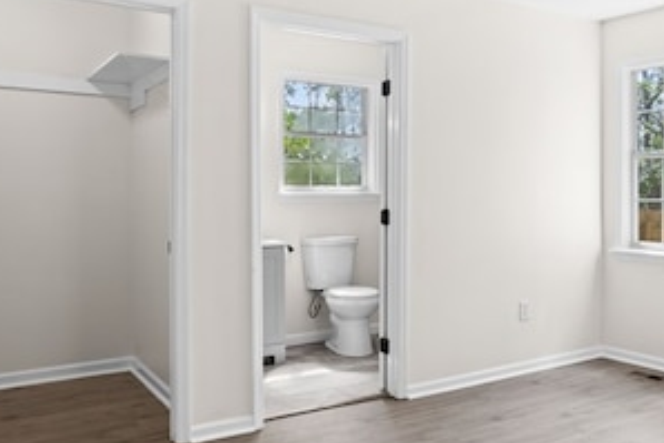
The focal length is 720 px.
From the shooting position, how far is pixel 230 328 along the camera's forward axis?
3857 mm

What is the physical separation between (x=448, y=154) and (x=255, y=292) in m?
1.51

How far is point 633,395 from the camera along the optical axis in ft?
13.7

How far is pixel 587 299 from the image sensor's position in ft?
16.8

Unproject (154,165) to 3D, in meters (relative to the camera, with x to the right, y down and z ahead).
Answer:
(-1.04, -0.34, 4.64)

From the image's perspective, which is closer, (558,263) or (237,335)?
(237,335)

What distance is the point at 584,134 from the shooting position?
5101 mm

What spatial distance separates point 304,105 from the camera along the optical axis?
600cm

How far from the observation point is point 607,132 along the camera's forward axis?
512 centimetres

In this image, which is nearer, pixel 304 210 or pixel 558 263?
pixel 558 263

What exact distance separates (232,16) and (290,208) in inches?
91.0

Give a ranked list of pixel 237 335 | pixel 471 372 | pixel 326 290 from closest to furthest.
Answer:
pixel 237 335 < pixel 471 372 < pixel 326 290

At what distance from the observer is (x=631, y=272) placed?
4.95 m

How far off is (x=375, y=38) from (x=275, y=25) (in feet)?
2.01

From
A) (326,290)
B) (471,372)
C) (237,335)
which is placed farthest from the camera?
(326,290)

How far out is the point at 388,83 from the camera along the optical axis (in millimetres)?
4397

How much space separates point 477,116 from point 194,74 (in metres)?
1.84

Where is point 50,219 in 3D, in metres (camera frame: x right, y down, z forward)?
(-1.81, -0.02, 5.19)

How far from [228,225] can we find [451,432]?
157 cm

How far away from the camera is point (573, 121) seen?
504cm

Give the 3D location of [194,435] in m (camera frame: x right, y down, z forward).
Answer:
(-0.65, 1.06, 3.79)

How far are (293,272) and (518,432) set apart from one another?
268cm
